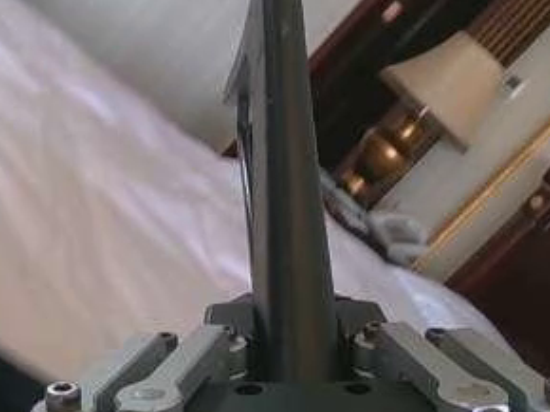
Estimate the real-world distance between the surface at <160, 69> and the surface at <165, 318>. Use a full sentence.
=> A string stretched from the surface at <160, 69> to the surface at <165, 318> would measure 2.98m.
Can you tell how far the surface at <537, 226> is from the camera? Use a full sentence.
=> In this image, the depth of the surface at <537, 226> is roughly 2.45m.
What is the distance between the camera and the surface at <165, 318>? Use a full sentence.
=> The surface at <165, 318> is at a depth of 0.95m.
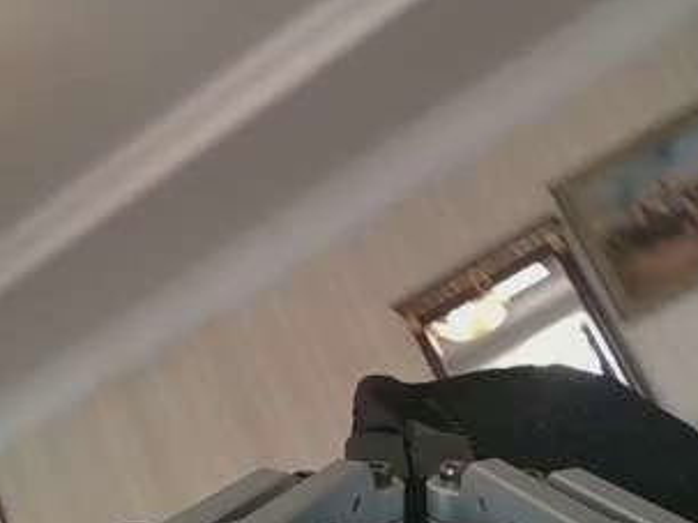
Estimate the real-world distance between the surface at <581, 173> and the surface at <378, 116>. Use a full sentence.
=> A string stretched from the surface at <581, 173> to the surface at <378, 116> would measure 0.82m.
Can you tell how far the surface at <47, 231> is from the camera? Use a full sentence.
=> In this image, the depth of the surface at <47, 231> is roughly 3.23m.
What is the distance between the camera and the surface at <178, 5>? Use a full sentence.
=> The surface at <178, 5> is at a depth of 2.47m.
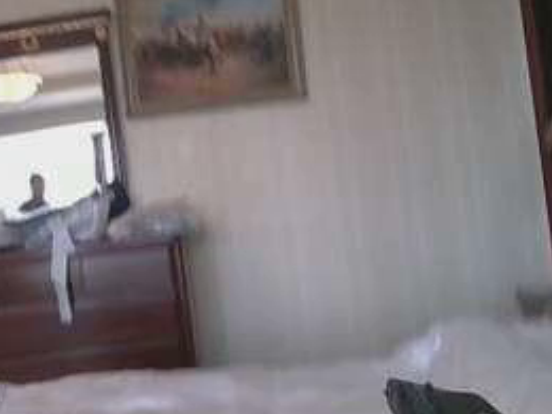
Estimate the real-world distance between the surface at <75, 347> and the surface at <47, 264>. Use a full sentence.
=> A string stretched from the surface at <75, 347> to the surface at <47, 264> would measure 0.34m.
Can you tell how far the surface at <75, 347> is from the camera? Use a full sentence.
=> In this image, the depth of the surface at <75, 347> is roughly 3.20m.
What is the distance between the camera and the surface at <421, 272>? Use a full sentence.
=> The surface at <421, 272> is at a depth of 3.78m.
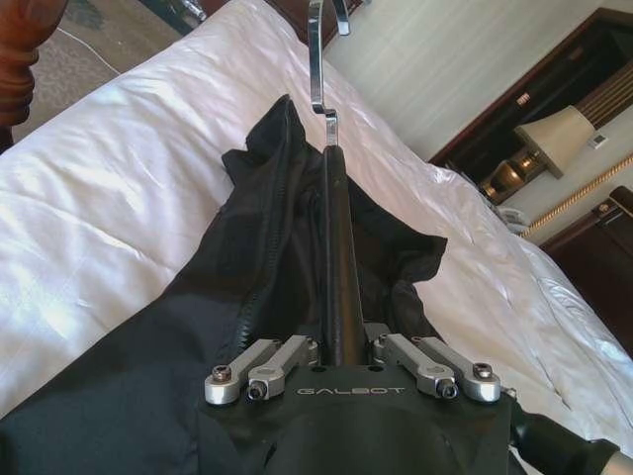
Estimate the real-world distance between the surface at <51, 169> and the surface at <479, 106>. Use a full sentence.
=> A string stretched from the surface at <51, 169> to the surface at <479, 106> would measure 3.94m.
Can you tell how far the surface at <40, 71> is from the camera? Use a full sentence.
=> In this image, the depth of the surface at <40, 71> is roughly 1.34m.
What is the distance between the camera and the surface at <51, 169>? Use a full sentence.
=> The surface at <51, 169> is at a depth of 0.33m.
